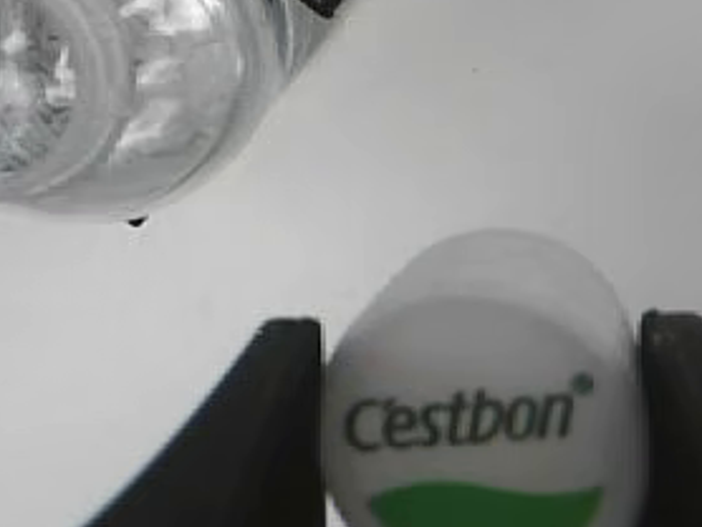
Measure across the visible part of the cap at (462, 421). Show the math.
True span ≈ 2.8 cm
Edge pixels: (324, 421), (642, 421)
Apparent span = 642 - 324 = 318 px
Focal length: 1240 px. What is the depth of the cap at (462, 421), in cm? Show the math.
Distance from the camera = focal length * true span / apparent span = 1240 * 2.8 / 318 = 10.9 cm
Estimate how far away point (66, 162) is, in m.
0.144
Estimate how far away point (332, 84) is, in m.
0.317
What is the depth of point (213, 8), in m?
0.200
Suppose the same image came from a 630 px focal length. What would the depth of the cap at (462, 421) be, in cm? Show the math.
Distance from the camera = focal length * true span / apparent span = 630 * 2.8 / 318 = 5.5 cm
